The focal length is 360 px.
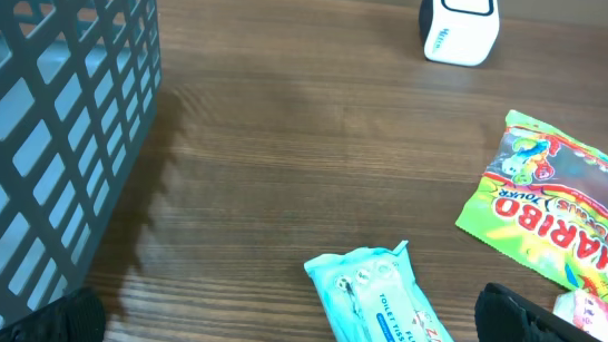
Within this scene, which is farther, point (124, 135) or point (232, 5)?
point (232, 5)

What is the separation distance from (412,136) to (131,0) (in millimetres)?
300

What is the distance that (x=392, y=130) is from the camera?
410mm

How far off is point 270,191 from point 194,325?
0.434 feet

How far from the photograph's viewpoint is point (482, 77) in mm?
505

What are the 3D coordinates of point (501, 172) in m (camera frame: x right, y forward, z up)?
(0.200, 0.372, -0.001)

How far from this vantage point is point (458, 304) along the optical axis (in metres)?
0.286

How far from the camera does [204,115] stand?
15.31 inches

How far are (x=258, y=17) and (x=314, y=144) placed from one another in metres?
0.264

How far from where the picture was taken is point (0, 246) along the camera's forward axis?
0.157 meters

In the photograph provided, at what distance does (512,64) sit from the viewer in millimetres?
537

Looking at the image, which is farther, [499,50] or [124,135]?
[499,50]

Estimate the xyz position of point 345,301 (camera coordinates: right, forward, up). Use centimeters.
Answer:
(2.9, 25.3, -9.1)

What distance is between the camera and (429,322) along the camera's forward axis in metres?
0.243

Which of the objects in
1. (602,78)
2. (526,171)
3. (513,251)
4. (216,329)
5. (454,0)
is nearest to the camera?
(216,329)

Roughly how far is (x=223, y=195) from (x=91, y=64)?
0.156 meters

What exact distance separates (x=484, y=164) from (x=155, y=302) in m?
0.348

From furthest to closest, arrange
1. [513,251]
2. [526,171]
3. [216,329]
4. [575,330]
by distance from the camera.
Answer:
1. [526,171]
2. [513,251]
3. [216,329]
4. [575,330]

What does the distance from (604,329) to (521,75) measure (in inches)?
14.80

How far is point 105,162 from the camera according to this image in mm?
240

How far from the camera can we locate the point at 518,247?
322 millimetres

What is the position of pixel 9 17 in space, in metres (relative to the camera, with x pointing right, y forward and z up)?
(-0.109, 0.130, 0.057)

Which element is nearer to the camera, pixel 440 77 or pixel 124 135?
pixel 124 135
